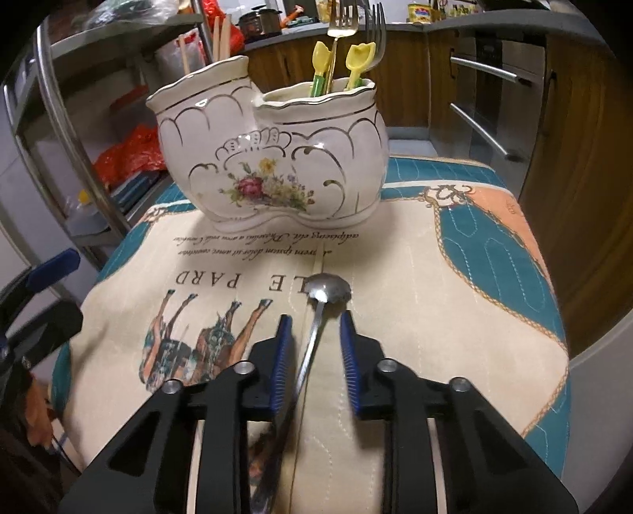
1. Need the closer of the oven near (498, 106) and the white two-part ceramic utensil holder near (273, 154) to the camera.
the white two-part ceramic utensil holder
2. Give me the range from the camera to the spot at (411, 318).
12.5 centimetres
3. how far apart the white two-part ceramic utensil holder near (273, 154) and the metal spoon near (317, 327)
10.4 centimetres
